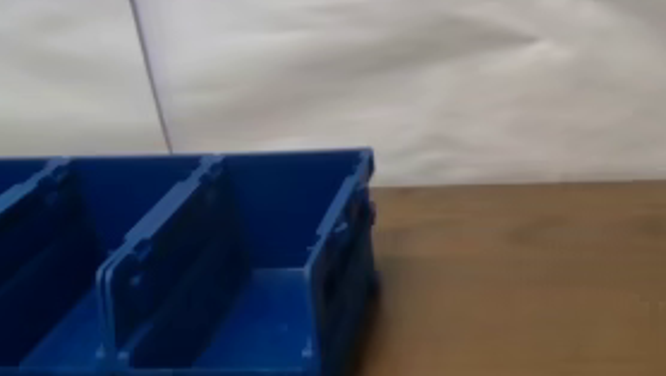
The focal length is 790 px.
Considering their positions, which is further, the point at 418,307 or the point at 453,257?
the point at 453,257

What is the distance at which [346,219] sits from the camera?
1.330ft

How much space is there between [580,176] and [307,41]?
22.1 cm

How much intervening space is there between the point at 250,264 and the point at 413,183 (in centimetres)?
16.2

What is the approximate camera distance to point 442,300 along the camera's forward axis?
46.2cm

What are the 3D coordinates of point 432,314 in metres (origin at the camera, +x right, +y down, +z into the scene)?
(0.058, 0.074, 0.450)

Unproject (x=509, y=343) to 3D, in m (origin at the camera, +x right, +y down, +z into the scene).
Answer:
(0.095, 0.084, 0.411)

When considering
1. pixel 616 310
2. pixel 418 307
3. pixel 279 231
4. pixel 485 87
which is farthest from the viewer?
pixel 485 87

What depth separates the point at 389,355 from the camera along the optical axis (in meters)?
0.418

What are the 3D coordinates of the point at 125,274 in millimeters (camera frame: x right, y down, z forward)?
(-94, 41, 385)

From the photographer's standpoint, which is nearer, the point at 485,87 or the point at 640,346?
the point at 640,346

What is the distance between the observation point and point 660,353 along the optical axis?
1.256 feet

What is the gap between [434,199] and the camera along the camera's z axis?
1.951 feet

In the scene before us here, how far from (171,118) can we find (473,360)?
12.97 inches

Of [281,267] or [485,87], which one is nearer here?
[281,267]

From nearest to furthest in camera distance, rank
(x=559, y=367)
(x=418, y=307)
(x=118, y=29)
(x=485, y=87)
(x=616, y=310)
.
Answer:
(x=559, y=367) → (x=616, y=310) → (x=418, y=307) → (x=485, y=87) → (x=118, y=29)

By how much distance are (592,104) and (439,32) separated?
12.0 cm

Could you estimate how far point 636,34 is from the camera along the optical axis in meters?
0.526

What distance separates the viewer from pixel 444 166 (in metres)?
0.598

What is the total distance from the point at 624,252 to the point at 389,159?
19.8 centimetres

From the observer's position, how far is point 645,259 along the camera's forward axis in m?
0.473

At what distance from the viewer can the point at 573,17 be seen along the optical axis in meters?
0.531

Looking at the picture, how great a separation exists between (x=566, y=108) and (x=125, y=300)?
1.097 ft
